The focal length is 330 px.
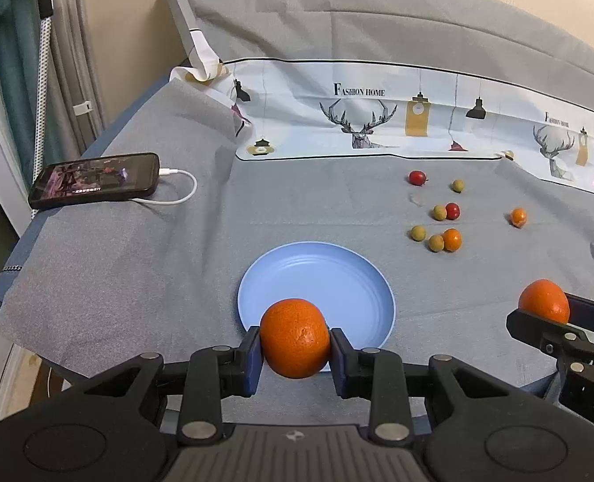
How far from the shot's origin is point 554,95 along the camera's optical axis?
0.66 meters

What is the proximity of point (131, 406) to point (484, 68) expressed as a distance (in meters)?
0.90

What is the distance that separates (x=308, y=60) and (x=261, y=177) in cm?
30.1

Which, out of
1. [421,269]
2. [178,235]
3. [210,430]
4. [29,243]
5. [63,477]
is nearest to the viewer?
[63,477]

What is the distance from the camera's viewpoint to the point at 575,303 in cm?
14.9

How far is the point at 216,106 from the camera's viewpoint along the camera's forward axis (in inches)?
20.35

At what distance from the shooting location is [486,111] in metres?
0.71

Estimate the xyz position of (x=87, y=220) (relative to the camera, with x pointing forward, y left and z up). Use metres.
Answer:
(0.285, 0.213, 0.023)

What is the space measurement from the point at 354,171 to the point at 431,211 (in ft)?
0.58

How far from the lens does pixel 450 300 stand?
1.436 feet

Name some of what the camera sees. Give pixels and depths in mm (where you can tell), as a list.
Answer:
- phone (96, 180): 317 mm
- white charging cable (168, 172)
- empty light-blue plate (321, 288): 436 mm
- printed deer-pattern sheet (394, 123): 756 mm

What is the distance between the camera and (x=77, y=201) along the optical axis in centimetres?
29.7

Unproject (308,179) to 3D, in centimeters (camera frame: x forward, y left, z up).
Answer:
(62.7, -2.3, 11.9)

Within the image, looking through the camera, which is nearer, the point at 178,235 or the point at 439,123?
the point at 178,235

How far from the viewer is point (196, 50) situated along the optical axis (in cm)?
50.6

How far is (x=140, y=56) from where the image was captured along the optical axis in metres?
0.80

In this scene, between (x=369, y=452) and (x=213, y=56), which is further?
(x=213, y=56)

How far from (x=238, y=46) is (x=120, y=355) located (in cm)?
66.4
